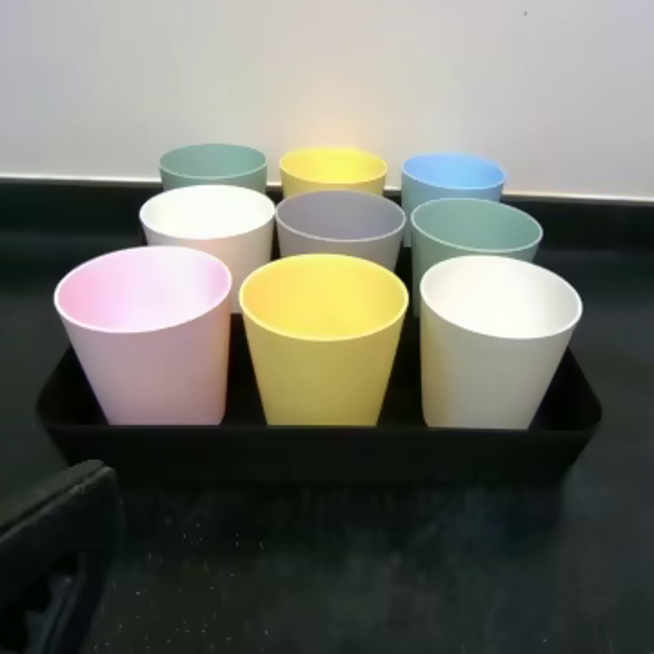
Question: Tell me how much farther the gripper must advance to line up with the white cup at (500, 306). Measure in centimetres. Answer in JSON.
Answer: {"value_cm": 21.0}

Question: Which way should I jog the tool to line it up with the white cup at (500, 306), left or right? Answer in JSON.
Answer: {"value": "right"}

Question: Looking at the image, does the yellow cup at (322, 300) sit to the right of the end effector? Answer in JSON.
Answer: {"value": false}

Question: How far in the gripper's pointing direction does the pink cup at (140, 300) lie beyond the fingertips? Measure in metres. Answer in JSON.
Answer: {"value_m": 0.188}

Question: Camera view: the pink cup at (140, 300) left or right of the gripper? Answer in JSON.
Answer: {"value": "left"}

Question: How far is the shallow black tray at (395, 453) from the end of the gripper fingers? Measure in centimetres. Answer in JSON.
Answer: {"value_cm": 17.6}

